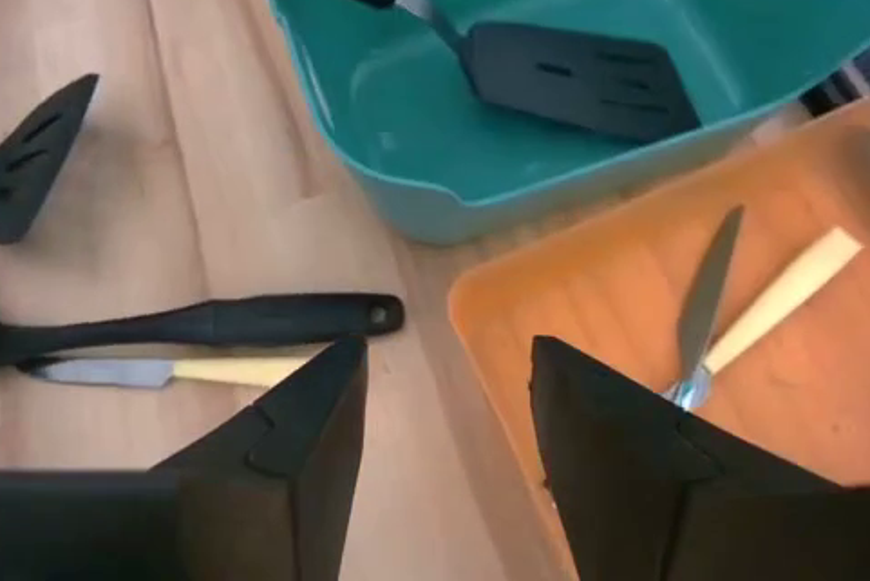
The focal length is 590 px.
Q1. To get the yellow-handled knife seen at (172, 370) out of the picture by the shortest sideways route, do I slide it left or right?
A1. Left

Q2. If the gripper and the yellow-handled knife seen at (172, 370) were listed in the camera's left-to-right order, would the yellow-handled knife seen at (172, 370) come last?
A2. No

